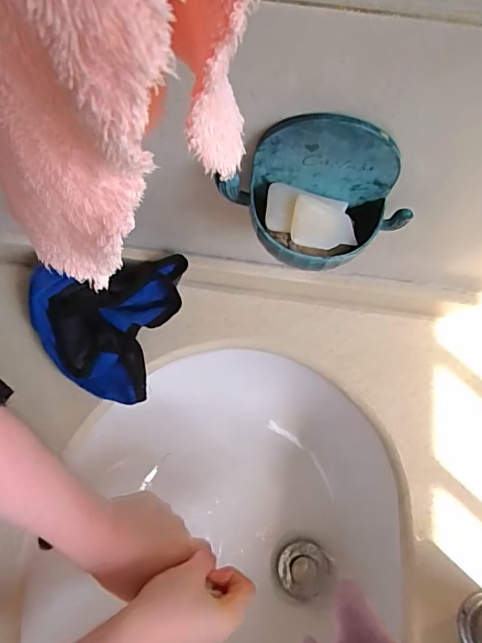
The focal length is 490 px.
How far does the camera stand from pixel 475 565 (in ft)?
1.429

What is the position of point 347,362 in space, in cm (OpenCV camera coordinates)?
(10.6, 4.1, 49.0)

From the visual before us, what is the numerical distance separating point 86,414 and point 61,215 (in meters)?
0.378

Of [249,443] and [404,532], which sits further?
[249,443]

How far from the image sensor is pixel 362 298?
497 millimetres

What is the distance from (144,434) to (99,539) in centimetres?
16.5

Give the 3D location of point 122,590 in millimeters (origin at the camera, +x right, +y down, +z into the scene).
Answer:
(-100, 228, 420)

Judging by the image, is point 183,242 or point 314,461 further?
point 314,461

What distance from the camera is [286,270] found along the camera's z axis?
480 mm

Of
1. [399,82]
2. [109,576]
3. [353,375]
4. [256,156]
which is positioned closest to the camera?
[399,82]

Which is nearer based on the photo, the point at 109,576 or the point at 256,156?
the point at 256,156

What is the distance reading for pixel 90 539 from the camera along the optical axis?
1.329 ft

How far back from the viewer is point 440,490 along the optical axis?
456 mm

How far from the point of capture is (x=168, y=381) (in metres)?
0.584

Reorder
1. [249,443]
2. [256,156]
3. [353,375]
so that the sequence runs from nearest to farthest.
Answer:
[256,156] → [353,375] → [249,443]

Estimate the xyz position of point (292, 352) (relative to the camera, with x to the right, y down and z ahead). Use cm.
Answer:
(5.1, 3.1, 49.4)

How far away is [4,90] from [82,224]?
0.045m

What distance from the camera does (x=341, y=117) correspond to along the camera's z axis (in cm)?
27.5

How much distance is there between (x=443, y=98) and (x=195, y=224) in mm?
227

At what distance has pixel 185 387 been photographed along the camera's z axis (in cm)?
59.0

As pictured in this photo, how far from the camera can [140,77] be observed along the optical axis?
6.8 centimetres

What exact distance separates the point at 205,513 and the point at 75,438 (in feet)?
0.629

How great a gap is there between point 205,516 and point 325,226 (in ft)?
1.291
